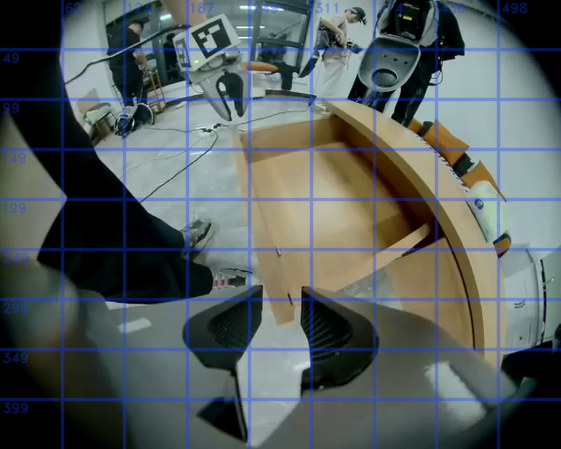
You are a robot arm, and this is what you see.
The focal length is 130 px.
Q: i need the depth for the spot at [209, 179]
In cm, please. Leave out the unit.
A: 64.7
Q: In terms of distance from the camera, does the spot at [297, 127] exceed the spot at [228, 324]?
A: Yes.
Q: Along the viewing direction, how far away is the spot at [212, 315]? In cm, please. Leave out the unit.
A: 5.4
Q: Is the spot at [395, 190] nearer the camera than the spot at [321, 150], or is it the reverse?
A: spot at [395, 190]
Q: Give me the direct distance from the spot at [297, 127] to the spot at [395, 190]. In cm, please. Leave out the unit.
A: 26.4
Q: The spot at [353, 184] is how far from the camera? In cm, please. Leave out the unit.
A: 24.7
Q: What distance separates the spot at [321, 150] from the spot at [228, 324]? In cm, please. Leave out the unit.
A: 36.4
